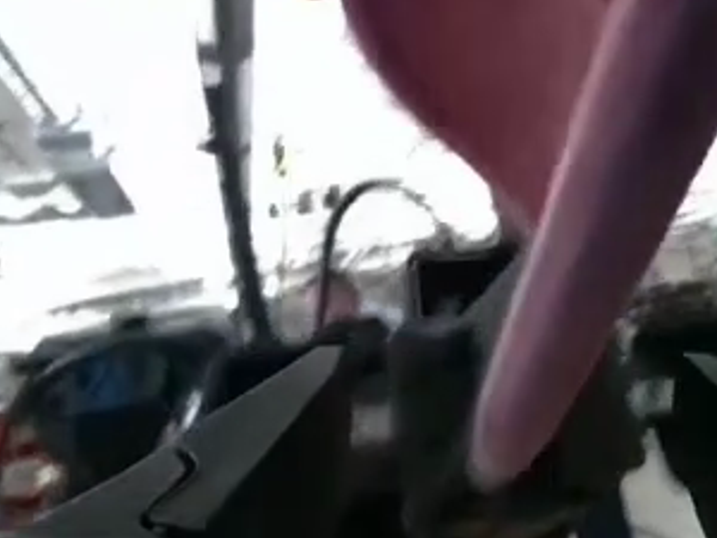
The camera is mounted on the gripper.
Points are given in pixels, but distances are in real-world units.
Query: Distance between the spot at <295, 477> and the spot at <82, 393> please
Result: Roughly 40.7 centimeters
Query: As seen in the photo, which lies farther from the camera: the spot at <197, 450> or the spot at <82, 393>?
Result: The spot at <82, 393>
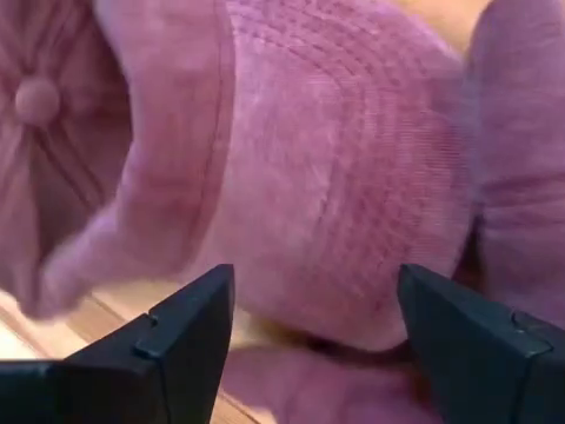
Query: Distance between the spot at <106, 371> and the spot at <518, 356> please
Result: Roughly 6.0 centimeters
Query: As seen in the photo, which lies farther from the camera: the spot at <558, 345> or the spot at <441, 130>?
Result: The spot at <441, 130>
